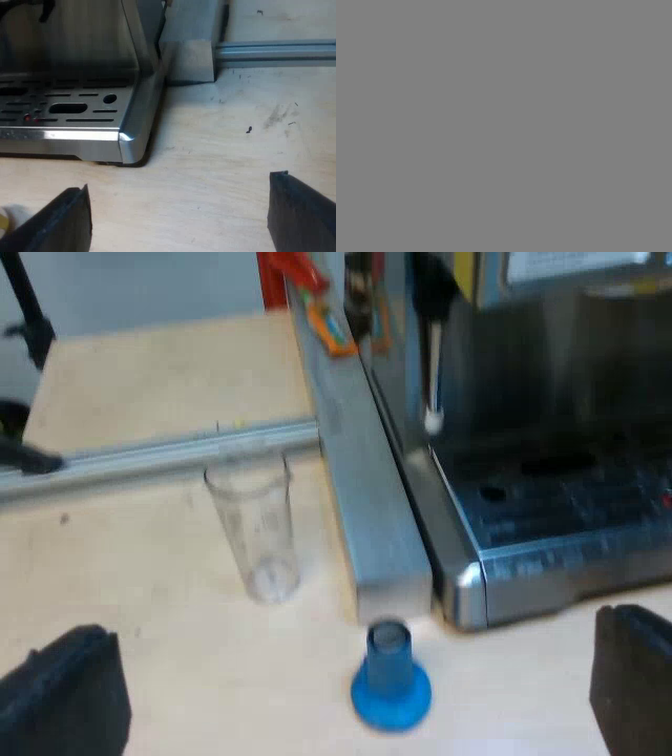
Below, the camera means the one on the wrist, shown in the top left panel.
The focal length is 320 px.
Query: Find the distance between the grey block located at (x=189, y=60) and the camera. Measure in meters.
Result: Estimated at 0.481 meters.
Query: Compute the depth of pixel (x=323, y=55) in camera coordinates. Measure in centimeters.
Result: Looks like 47.5 centimeters.
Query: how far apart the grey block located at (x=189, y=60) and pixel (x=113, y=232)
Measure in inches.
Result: Just about 10.5 inches.
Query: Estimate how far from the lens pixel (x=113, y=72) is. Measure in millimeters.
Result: 472 millimeters or so.
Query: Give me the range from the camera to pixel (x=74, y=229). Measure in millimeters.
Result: I'd estimate 94 millimeters.
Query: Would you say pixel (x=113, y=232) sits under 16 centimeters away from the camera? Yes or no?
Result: no
